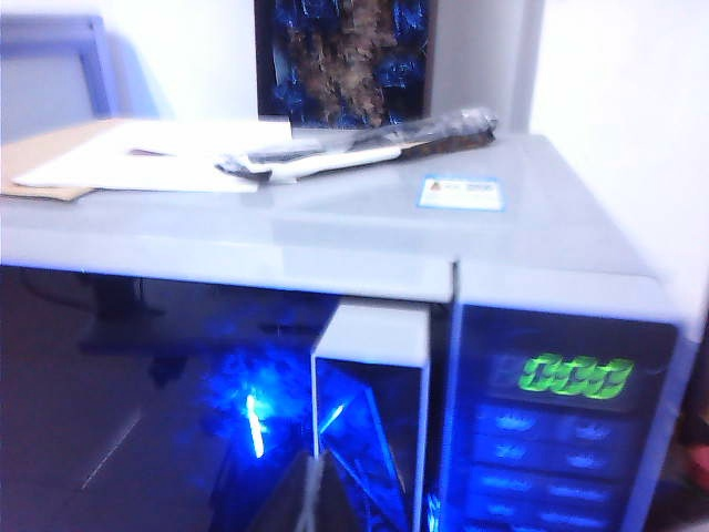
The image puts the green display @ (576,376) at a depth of 18.0 cm.
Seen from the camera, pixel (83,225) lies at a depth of 23.8 cm.
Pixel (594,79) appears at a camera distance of 51.8 cm.
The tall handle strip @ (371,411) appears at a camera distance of 16.1 cm.
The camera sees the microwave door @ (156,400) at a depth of 21.6 cm.
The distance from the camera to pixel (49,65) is 65.0 cm.
